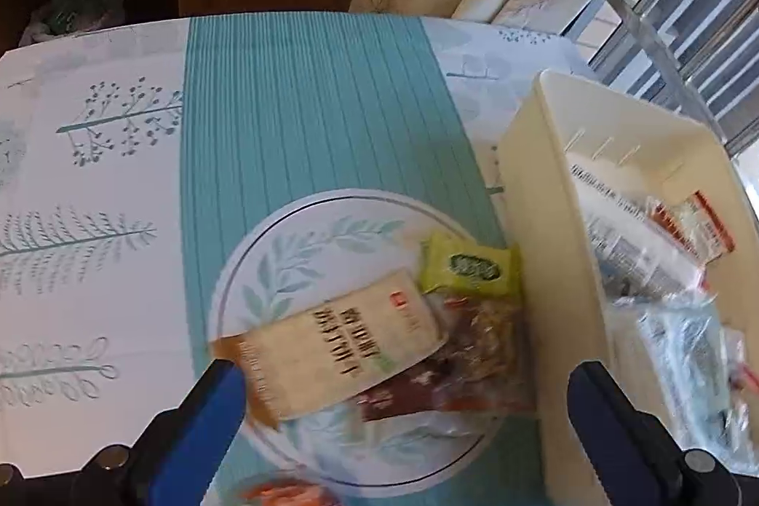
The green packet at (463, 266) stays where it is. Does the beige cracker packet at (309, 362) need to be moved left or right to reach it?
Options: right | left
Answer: right
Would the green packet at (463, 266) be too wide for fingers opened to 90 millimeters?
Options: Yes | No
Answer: No
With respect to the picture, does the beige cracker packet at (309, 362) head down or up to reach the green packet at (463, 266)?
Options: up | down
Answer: up
